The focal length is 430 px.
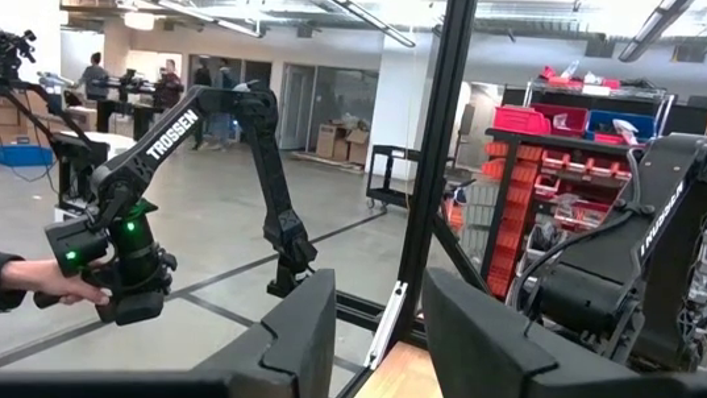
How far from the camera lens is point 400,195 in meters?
5.115

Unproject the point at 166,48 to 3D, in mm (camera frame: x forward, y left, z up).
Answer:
(5653, 2521, 2025)

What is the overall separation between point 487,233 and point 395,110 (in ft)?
11.016

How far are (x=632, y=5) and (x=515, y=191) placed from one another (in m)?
2.948

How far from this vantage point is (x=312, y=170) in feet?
20.000

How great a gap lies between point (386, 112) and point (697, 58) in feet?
10.766

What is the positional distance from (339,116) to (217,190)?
1.930 metres

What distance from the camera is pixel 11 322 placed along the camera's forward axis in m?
1.995

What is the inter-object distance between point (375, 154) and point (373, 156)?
105mm

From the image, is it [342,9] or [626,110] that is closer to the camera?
[626,110]

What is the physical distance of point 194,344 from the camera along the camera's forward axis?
2075mm

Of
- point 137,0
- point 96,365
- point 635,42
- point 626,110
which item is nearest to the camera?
point 96,365

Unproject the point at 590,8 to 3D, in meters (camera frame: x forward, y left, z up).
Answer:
(4.456, -2.402, 1.932)

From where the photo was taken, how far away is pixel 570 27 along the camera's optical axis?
184.82 inches

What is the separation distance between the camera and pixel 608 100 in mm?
3945

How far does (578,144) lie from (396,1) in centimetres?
393.8

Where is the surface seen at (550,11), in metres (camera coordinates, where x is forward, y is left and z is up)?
(4.640, -2.088, 1.990)

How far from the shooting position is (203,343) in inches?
82.79

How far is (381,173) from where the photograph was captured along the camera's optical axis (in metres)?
5.618

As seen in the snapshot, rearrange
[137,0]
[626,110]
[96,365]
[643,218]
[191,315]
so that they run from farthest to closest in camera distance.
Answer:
[137,0] > [626,110] > [191,315] > [96,365] > [643,218]

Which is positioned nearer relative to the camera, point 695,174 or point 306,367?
point 306,367

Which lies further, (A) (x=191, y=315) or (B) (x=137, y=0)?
(B) (x=137, y=0)

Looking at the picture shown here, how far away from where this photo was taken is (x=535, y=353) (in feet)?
0.204
